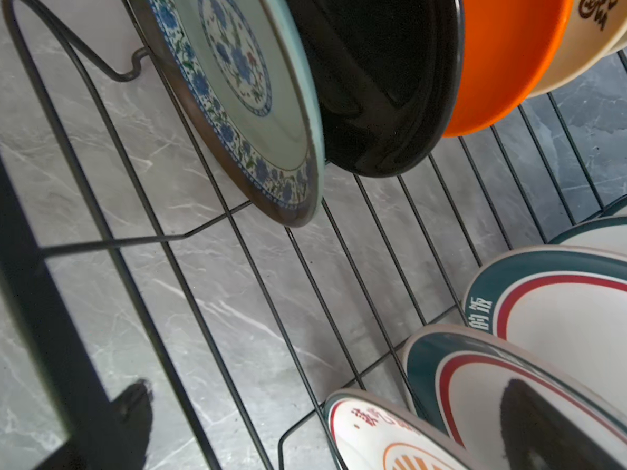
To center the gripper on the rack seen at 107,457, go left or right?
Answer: left
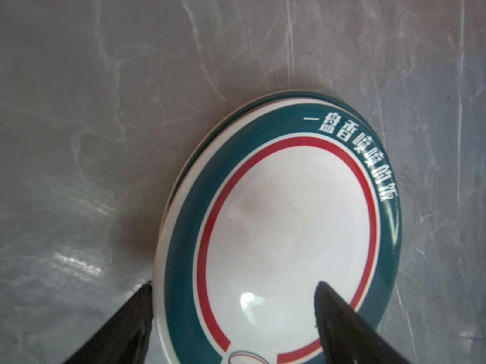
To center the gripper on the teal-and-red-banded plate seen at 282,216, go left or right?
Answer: right
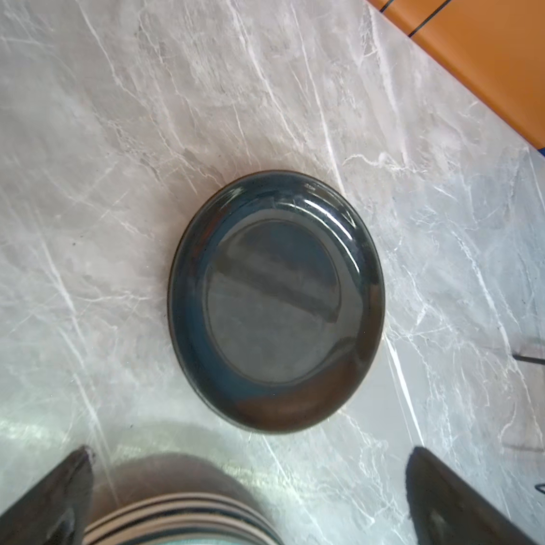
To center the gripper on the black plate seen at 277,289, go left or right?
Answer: right
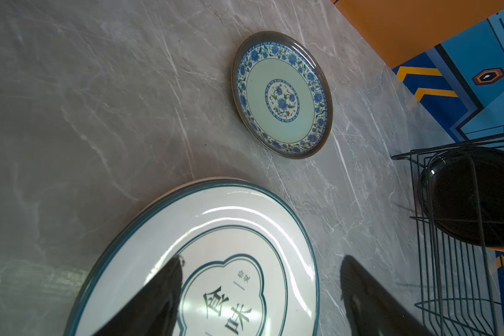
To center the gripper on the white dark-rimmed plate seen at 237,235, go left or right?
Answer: left
